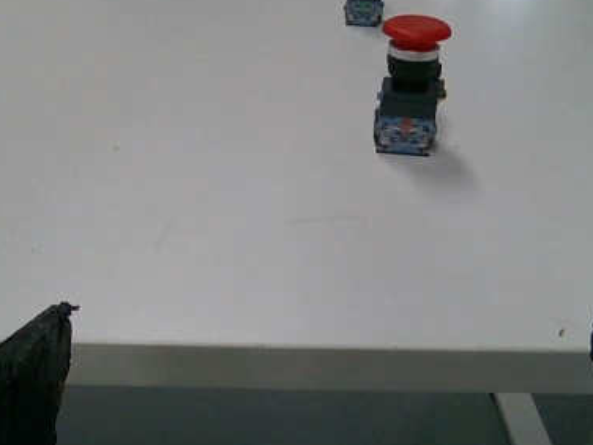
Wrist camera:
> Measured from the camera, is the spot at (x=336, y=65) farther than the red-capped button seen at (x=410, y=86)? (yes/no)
yes
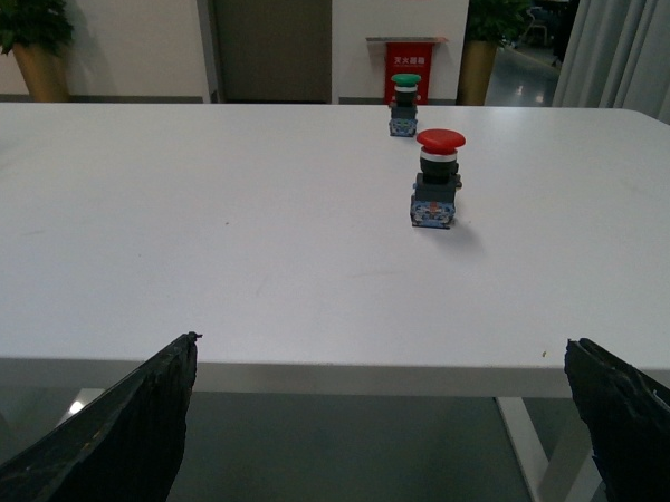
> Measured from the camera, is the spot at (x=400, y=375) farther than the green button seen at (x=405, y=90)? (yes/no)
no
